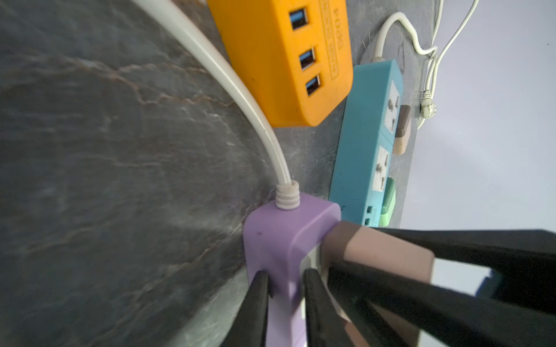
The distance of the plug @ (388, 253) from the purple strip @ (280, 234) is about 5 cm.
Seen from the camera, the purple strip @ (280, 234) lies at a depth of 9 cm.
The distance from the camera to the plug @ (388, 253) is 9 cm.
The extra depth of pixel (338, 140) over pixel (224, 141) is 8 cm.
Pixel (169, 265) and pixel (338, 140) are 14 cm apart.
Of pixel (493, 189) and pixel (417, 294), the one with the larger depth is pixel (493, 189).
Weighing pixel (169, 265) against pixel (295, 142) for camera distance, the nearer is pixel (169, 265).
